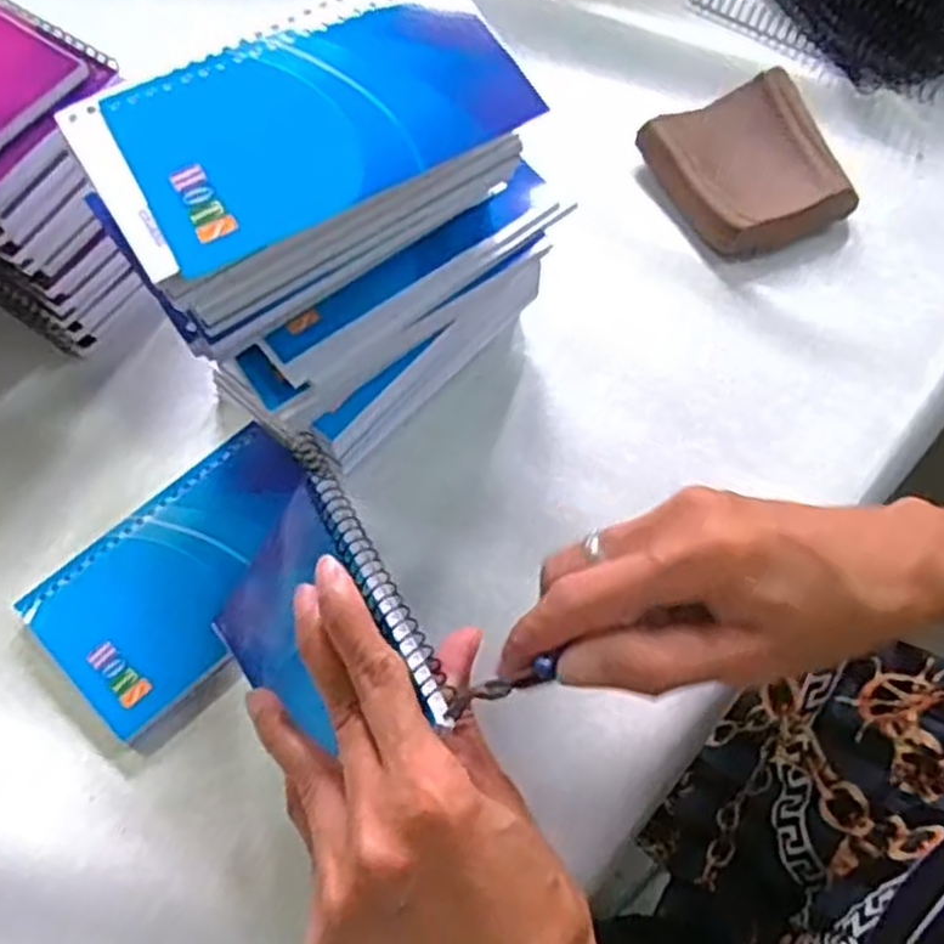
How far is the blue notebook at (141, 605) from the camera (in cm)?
38.1
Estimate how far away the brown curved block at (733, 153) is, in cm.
44.9
